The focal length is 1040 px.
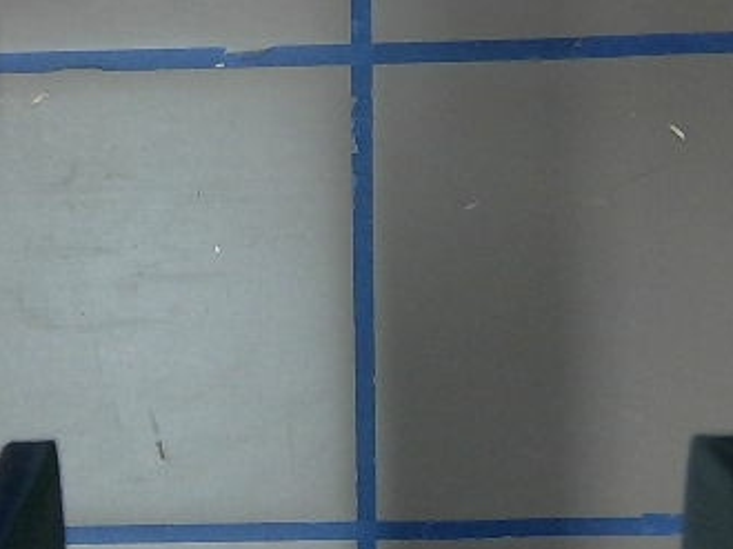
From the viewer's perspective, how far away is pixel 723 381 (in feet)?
1.72

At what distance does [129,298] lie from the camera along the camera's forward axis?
0.50 meters

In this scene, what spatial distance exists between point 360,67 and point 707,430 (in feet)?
0.81

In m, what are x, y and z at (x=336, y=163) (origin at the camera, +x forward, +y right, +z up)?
(0.493, -0.014, 0.053)

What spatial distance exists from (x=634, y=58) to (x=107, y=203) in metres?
0.26

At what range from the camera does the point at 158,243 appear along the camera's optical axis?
19.63 inches

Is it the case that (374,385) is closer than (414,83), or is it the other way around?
(414,83)

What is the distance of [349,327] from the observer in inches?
20.13

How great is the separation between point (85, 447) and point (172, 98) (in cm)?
18.1

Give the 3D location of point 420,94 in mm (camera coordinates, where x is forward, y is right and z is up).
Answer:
(488, 25, 85)

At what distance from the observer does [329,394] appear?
0.52 m

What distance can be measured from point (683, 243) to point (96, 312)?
0.937 feet

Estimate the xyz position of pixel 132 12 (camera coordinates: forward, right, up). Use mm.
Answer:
(474, -110, 123)

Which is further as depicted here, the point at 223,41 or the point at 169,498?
the point at 169,498

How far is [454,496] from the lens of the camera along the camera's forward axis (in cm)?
53.3

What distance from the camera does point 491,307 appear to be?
0.51 metres

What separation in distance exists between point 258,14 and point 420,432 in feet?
0.72

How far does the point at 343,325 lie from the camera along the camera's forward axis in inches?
20.12

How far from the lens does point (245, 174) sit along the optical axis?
49.3 centimetres

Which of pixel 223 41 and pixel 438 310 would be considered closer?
pixel 223 41

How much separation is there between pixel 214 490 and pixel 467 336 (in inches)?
5.85
